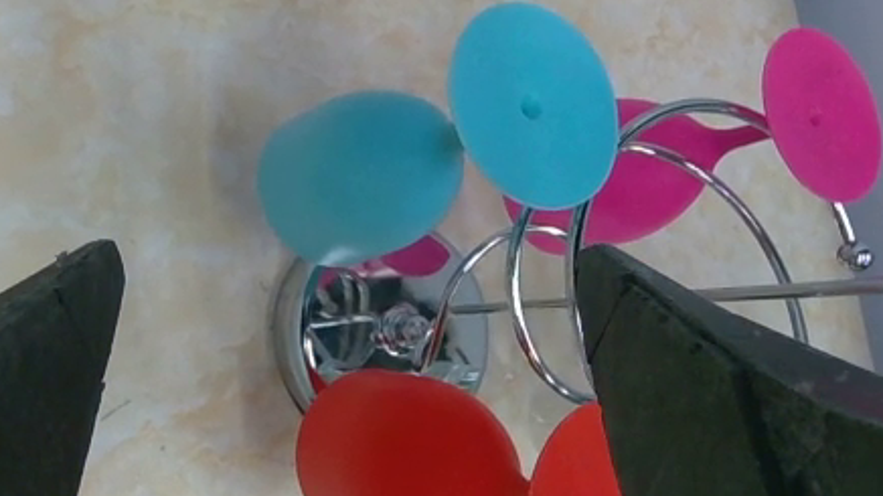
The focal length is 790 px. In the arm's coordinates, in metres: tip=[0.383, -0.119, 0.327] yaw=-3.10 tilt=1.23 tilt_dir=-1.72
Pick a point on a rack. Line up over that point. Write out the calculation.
Rack: at (355, 333)
Going straight down, the gripper lands at: (79, 363)
Offset right in the picture ≈ 0.154 m
Offset up in the picture ≈ 0.023 m
Picture right, in the arm's axes = (cos(yaw), sin(yaw)) = (cos(-3.10), sin(-3.10)) = (-0.999, -0.042)
Picture up, in the arm's axes = (-sin(yaw), cos(yaw)) = (0.042, -0.999)
Move = offset right × picture right + offset up × picture up = 0.154 × (-0.999, -0.042) + 0.023 × (0.042, -0.999) = (-0.153, -0.029) m
New position = tip + move = (0.383, -0.119) + (-0.153, -0.029) = (0.230, -0.148) m
Length of the move = √((-0.153)² + (-0.029)²) = 0.156 m
Lined up before moving (within 0.02 m)? 0.156 ≥ 0.02, so no
